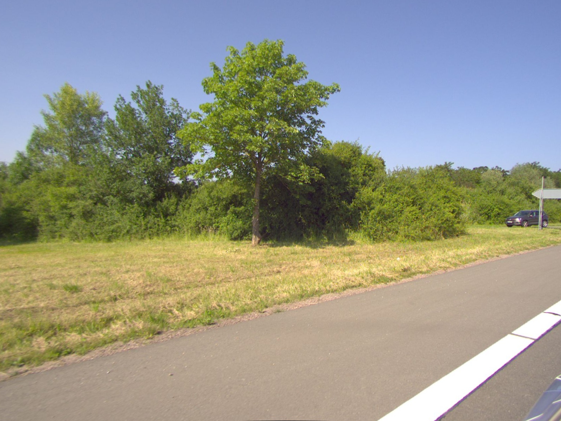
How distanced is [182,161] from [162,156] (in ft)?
6.35

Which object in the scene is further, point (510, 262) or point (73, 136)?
point (73, 136)

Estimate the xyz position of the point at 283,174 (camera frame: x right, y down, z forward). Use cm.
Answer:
(14, -166, 1688)

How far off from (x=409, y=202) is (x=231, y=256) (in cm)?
984

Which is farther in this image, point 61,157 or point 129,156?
point 61,157

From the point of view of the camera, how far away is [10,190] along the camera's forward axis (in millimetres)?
25598

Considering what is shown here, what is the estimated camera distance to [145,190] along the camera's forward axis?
70.3 ft

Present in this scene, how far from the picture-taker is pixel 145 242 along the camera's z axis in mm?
20802

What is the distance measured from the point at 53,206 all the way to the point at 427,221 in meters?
22.8

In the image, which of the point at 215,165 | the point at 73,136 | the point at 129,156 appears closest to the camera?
the point at 215,165

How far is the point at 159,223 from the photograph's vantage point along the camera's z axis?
21.5 m

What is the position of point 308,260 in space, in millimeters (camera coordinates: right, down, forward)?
(870, 1501, 10914)

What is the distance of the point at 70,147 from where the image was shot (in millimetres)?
29358

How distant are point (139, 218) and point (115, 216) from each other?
1716 mm

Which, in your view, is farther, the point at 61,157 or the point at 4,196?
the point at 61,157

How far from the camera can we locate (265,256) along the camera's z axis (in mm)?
12620

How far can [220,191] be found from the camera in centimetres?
2064

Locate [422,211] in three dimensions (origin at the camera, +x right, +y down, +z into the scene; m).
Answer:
(7.38, 0.07, 17.93)

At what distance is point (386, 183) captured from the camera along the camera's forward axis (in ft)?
61.2

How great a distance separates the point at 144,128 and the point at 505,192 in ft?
158

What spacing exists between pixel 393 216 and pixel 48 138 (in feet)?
95.6

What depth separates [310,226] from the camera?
61.3 ft

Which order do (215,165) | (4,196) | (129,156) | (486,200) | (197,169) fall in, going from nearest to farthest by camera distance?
(197,169) → (215,165) → (129,156) → (4,196) → (486,200)
